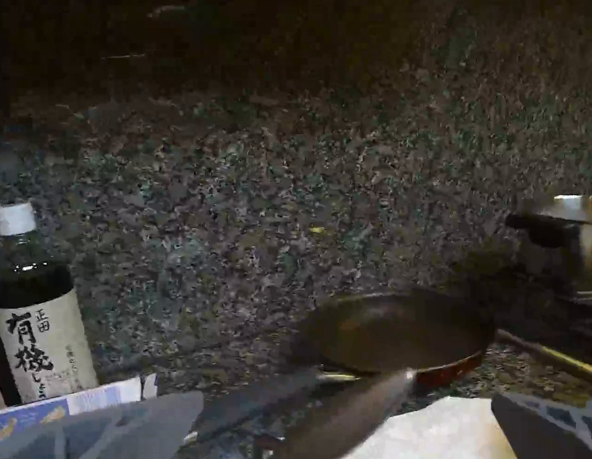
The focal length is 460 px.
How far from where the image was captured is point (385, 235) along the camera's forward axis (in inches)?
24.86

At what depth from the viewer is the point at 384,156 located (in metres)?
0.61

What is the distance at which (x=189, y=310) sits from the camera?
527 millimetres

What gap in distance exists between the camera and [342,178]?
0.59 m

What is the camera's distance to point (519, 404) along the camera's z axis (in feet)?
0.30

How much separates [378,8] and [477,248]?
396mm

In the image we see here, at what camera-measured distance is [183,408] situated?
0.10m

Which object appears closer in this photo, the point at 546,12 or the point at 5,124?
the point at 5,124

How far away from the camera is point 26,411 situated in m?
0.30

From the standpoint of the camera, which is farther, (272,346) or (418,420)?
(272,346)

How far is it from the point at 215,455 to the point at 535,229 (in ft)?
1.31

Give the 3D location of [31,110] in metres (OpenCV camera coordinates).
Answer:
(-0.253, -0.115, 0.431)

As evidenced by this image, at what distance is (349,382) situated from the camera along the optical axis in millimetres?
383

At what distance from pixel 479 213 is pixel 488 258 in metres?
0.09

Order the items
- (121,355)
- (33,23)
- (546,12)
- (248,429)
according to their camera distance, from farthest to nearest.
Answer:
(546,12), (121,355), (33,23), (248,429)

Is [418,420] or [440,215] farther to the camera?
[440,215]

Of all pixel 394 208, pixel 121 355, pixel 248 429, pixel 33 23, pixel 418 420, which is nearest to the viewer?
pixel 418 420

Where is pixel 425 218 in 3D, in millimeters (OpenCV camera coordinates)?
(190, -18, 660)

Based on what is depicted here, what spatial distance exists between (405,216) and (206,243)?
288 mm

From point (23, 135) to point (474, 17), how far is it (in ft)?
1.98

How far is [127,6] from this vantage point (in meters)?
0.45

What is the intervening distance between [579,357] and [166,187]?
0.47 meters

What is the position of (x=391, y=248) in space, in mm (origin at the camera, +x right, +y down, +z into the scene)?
(137, 25, 641)
